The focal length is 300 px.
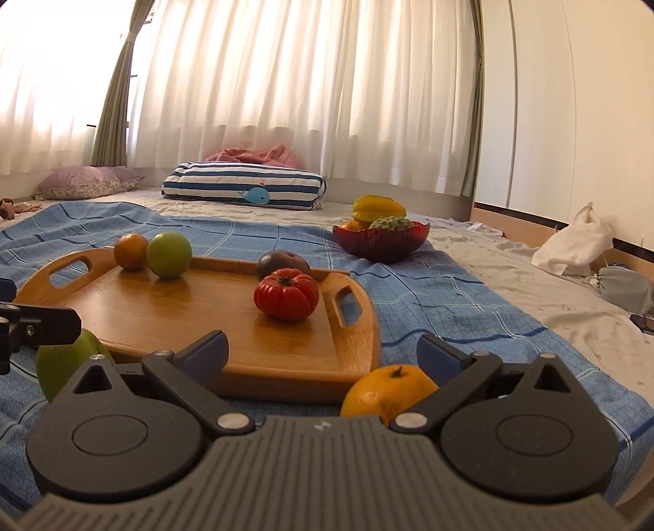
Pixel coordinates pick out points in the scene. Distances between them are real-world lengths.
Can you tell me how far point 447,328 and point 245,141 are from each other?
1673 mm

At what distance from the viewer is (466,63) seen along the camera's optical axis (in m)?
1.539

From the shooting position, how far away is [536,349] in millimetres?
259

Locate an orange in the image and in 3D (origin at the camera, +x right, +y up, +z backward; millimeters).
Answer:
(388, 389), at (33, -65, -141)

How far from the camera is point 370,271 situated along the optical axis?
0.517 m

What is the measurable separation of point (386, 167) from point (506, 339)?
5.182ft

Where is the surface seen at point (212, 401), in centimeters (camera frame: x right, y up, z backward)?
(-2.6, -3.3, -6.3)

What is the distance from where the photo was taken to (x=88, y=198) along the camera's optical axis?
110.5 centimetres

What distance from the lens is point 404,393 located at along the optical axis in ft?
0.448

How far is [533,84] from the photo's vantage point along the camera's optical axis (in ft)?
3.161

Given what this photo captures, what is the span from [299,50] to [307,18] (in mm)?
247

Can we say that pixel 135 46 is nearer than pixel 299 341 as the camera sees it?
No

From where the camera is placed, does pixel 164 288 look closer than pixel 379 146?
Yes

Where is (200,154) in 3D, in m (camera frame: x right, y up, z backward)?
(-0.723, 0.621, -1.615)

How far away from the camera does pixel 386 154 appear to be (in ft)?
5.624

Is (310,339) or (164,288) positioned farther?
(164,288)

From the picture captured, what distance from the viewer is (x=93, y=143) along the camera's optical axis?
52.37 inches

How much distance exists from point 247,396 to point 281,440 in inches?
5.88
